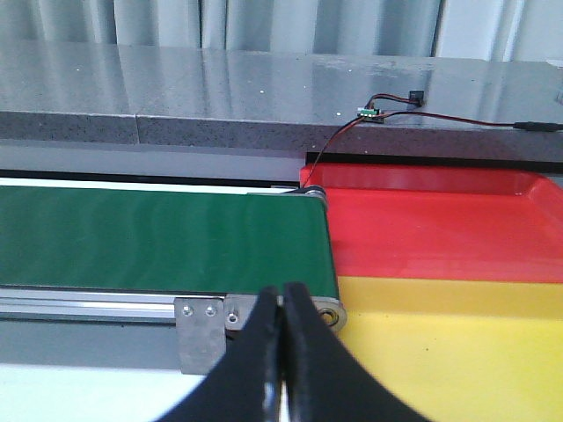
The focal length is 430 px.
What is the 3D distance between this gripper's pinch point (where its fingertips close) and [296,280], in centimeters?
19.2

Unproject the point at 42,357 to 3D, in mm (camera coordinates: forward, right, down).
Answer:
(326, -176, 117)

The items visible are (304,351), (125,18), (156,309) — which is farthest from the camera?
(125,18)

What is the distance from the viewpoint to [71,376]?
311 millimetres

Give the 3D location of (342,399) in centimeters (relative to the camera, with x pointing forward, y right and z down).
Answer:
(6.5, 0.9, 2.9)

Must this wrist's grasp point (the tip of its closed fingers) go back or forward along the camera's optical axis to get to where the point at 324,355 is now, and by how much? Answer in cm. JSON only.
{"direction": "back", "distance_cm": 3.8}

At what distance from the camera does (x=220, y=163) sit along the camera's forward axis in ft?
1.97

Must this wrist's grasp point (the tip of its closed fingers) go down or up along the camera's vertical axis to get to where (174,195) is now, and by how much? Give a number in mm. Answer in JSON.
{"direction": "up", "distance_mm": 37}

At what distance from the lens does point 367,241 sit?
48.0cm

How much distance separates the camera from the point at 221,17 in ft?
3.44

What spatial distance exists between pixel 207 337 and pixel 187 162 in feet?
1.13

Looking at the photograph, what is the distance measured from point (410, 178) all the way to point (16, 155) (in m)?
0.55

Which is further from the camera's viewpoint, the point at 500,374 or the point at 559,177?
the point at 559,177

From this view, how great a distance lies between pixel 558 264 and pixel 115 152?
1.811ft

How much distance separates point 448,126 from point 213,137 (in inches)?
11.86

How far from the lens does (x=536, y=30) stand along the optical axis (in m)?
1.07

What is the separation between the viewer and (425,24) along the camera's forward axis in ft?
3.58

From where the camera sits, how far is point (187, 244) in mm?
342

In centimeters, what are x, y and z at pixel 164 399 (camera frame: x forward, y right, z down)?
(29.6, -7.8, 13.5)

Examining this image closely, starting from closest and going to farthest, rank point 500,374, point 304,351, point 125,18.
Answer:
1. point 304,351
2. point 500,374
3. point 125,18

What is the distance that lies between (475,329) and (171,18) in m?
0.98

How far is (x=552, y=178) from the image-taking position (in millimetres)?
581

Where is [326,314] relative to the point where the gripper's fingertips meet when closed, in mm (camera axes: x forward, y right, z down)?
(171, 29, 43)

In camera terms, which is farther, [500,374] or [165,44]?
[165,44]

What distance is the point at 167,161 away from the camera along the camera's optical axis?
60.2 cm

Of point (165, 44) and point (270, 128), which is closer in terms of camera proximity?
point (270, 128)

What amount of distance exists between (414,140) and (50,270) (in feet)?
1.42
